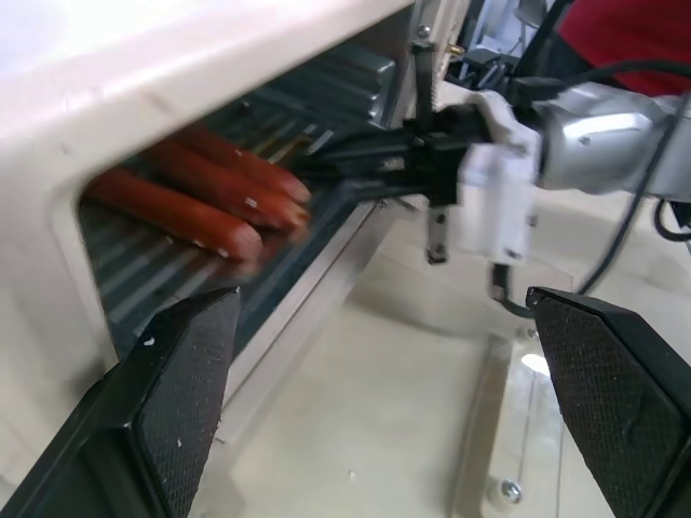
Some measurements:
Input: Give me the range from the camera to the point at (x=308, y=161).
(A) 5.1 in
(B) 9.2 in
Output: (B) 9.2 in
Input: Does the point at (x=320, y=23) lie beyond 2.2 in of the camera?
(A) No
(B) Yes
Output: (B) Yes
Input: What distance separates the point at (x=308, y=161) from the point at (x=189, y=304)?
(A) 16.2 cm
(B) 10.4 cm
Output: (A) 16.2 cm
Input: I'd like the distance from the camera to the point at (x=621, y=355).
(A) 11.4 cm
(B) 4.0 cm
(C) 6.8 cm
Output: (C) 6.8 cm
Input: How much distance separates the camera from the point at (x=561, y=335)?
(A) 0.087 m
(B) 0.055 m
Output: (A) 0.087 m
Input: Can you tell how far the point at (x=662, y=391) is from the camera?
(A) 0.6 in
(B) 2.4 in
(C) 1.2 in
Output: (B) 2.4 in
